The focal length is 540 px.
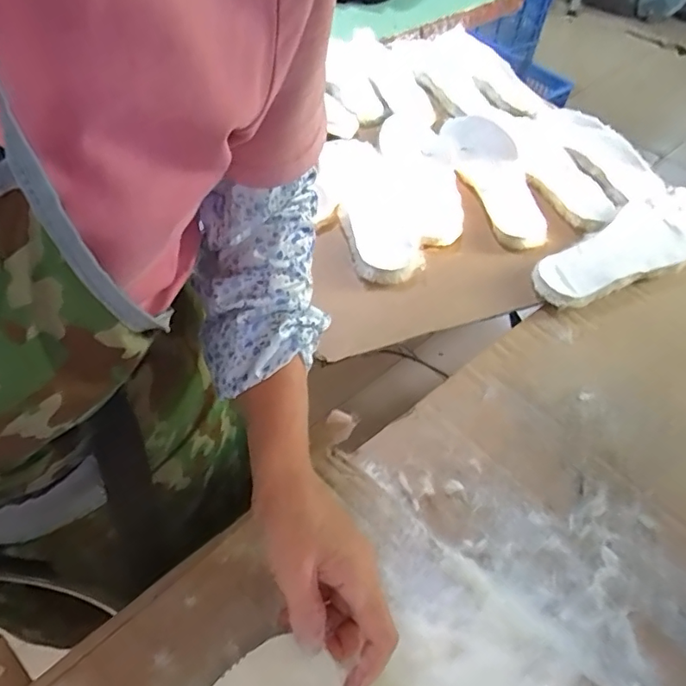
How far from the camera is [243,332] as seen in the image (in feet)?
1.143

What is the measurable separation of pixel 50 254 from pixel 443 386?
391 mm

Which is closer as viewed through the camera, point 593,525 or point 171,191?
point 171,191

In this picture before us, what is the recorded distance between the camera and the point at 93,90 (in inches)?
7.12

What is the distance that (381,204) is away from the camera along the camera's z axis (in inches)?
25.68

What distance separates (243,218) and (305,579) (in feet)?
0.714

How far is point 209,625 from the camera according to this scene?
343 mm

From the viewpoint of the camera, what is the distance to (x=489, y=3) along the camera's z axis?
3.751 ft

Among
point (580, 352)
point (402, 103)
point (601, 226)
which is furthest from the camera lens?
point (402, 103)

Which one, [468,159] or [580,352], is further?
[468,159]

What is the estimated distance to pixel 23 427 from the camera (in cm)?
25.3

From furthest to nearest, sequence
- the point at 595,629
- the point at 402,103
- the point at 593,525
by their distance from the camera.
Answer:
the point at 402,103, the point at 593,525, the point at 595,629

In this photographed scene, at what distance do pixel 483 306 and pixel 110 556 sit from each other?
1.420ft

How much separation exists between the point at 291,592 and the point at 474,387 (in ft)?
0.927

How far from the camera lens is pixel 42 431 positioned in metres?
0.268

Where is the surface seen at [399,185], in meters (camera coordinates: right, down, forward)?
(0.070, -0.197, 0.686)

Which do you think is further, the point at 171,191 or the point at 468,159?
the point at 468,159

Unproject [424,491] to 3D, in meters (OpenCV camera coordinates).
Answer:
(0.066, 0.121, 0.439)

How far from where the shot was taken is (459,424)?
0.491 meters

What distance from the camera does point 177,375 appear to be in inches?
16.24

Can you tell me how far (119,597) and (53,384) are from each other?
1.180 ft

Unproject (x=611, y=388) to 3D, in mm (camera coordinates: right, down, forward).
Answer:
(268, 46, 550)

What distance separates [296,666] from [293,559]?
6.3 cm
